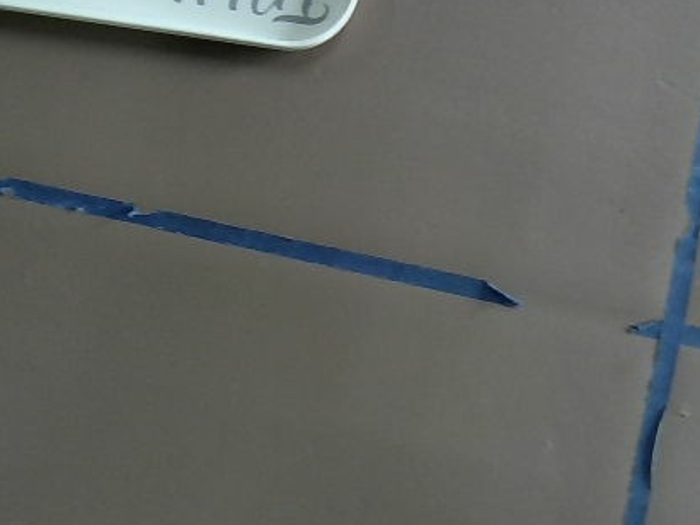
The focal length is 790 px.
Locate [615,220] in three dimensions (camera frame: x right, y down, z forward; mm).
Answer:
(128, -20, 378)

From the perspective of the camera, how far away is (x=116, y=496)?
1.271ft

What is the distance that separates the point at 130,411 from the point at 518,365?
190mm

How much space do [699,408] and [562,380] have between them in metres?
0.064

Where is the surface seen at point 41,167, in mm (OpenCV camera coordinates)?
(-156, -48, 398)

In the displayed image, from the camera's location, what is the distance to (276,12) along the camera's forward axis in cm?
39.2

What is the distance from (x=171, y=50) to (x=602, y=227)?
231 mm

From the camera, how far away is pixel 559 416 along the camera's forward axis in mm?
375

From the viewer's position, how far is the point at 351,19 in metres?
0.392

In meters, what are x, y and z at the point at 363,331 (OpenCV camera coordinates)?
(0.007, 0.034, 0.383)

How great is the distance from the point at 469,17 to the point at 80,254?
227 mm

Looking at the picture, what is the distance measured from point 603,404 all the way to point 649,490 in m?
0.044

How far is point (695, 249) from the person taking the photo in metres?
0.375

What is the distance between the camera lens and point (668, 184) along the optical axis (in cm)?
37.8

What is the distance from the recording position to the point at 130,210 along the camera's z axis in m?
0.394

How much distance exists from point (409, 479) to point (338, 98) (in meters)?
0.189

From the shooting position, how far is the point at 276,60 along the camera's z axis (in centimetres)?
39.3

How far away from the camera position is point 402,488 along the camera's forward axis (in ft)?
1.241
